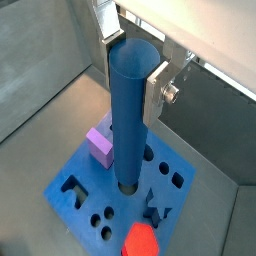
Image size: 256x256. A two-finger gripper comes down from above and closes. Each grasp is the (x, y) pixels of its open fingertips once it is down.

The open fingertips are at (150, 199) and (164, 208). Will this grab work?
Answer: No

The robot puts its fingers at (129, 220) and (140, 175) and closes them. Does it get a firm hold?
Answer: No

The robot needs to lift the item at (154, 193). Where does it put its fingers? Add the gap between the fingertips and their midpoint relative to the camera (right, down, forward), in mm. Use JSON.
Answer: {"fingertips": [[142, 188], [169, 225]], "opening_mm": 65, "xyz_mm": [55, 106, 280]}

